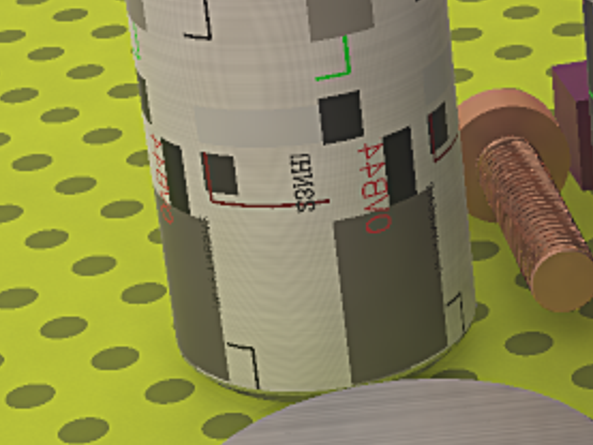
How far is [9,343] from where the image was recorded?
0.567 meters

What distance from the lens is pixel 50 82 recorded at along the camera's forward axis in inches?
27.85

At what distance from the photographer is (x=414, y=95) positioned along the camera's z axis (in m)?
0.503

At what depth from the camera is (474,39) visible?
27.61 inches

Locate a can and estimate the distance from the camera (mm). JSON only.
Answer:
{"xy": [296, 75], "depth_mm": 490}

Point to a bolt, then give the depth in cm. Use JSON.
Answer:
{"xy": [525, 193], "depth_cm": 55.4}

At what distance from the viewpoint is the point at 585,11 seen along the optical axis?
51.2 cm
